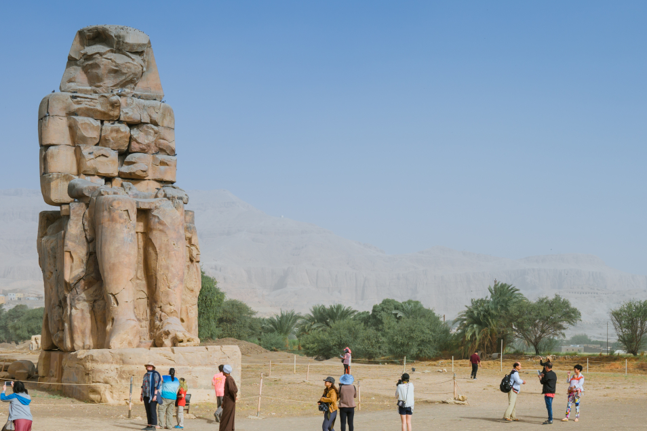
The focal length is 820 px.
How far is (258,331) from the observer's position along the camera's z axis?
71691mm

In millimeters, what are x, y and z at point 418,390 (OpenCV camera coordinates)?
(3594, 6630, 30645)

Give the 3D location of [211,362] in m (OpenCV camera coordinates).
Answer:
(-2.81, 3.73, 20.83)

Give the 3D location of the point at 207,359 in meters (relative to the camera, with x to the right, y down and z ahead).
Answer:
(-2.90, 3.65, 20.77)

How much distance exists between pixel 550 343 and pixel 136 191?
5227 cm

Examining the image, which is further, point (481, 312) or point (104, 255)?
point (481, 312)

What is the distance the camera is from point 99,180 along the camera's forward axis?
76.4 ft

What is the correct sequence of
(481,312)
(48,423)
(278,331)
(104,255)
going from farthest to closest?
(278,331) > (481,312) > (104,255) > (48,423)

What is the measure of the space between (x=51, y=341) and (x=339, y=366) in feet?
67.6

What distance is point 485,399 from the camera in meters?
26.5

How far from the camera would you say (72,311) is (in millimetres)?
21640

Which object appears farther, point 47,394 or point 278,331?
point 278,331

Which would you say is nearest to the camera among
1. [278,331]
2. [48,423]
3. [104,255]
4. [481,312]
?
[48,423]

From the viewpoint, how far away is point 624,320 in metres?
58.2

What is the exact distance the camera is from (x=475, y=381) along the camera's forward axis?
34618 mm

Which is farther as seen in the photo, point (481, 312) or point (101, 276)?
point (481, 312)

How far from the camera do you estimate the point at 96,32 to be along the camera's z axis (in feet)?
80.3

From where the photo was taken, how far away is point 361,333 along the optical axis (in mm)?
57121

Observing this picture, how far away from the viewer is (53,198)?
916 inches

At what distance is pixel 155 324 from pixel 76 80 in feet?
25.0

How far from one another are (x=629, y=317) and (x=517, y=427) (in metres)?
41.9

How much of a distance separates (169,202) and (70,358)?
188 inches

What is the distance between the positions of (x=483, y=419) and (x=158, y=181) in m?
11.4
